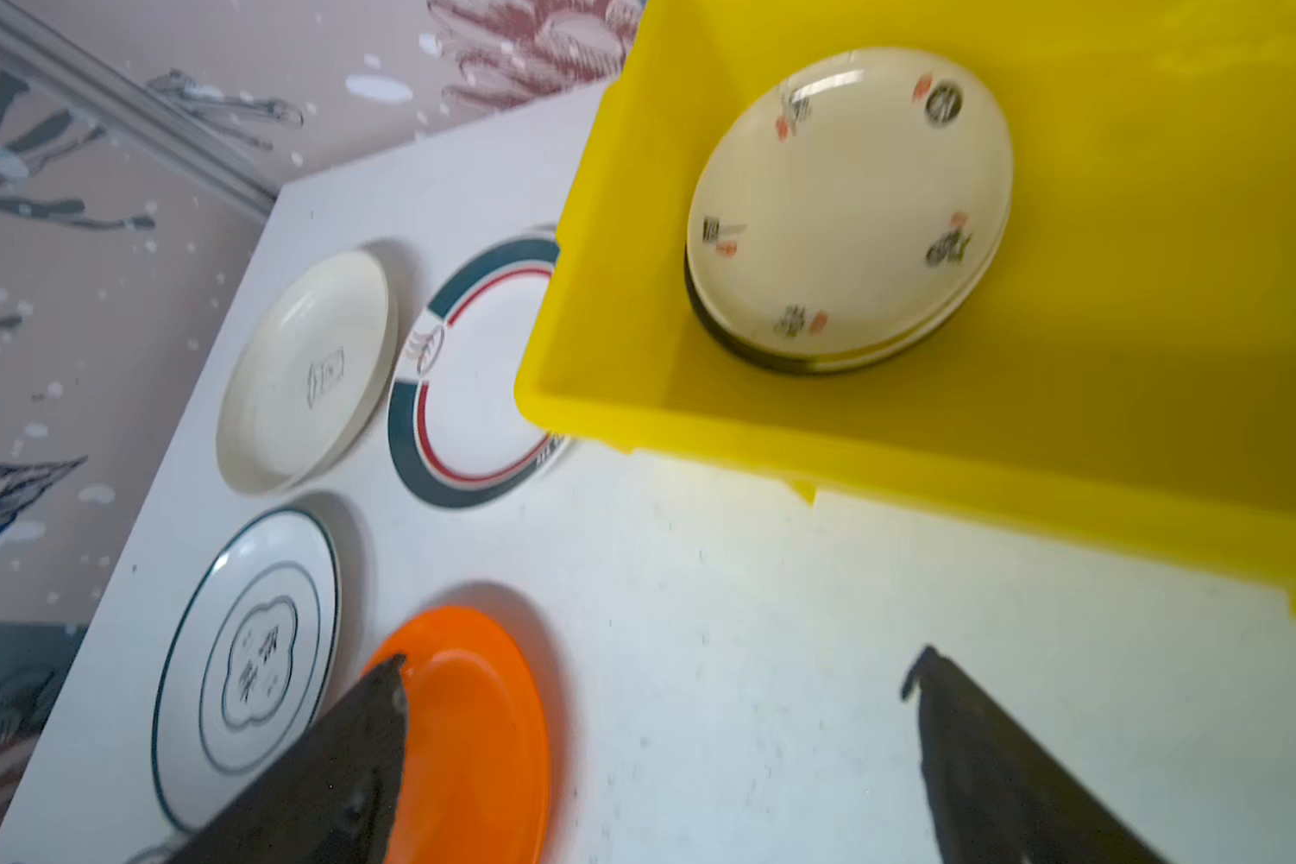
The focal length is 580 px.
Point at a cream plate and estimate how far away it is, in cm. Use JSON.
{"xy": [854, 189], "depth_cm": 29.0}
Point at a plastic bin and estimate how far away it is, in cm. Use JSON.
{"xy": [1205, 383], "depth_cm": 21.1}
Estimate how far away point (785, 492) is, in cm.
27.2
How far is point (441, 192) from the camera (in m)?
0.513
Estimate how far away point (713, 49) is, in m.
0.324
